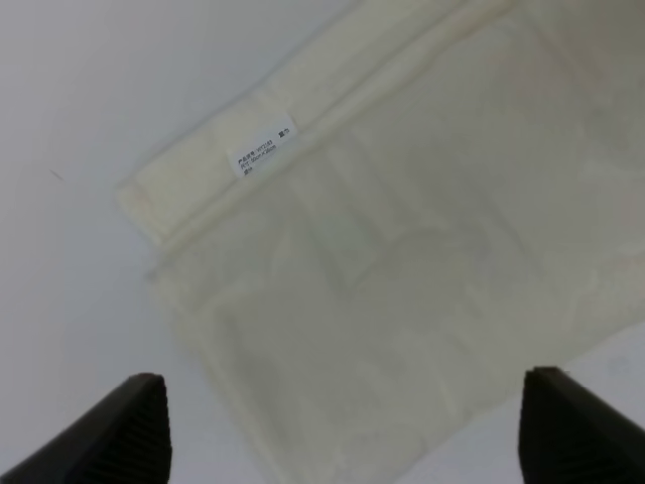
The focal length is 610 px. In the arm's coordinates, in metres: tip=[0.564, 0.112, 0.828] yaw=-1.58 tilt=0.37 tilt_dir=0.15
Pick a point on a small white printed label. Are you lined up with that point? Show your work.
Small white printed label: at (261, 157)
Spot straight below the gripper: (354, 315)
Error right in the picture ≈ -0.035 m
Error up in the picture ≈ 0.060 m
Picture right, in the arm's axes = (cos(yaw), sin(yaw)) = (cos(-1.58), sin(-1.58)) = (-0.009, -1.000)
Picture up, in the arm's axes = (-sin(yaw), cos(yaw)) = (1.000, -0.009)
Move = error right × picture right + error up × picture up = -0.035 × (-0.009, -1.000) + 0.060 × (1.000, -0.009) = (0.060, 0.034) m
Target = tip + move = (0.564, 0.112) + (0.060, 0.034) = (0.624, 0.146) m
Length of the move = √(0.060² + 0.034²) = 0.069 m
Lined up (within 0.02 m)? 0.069 ≥ 0.02, so no
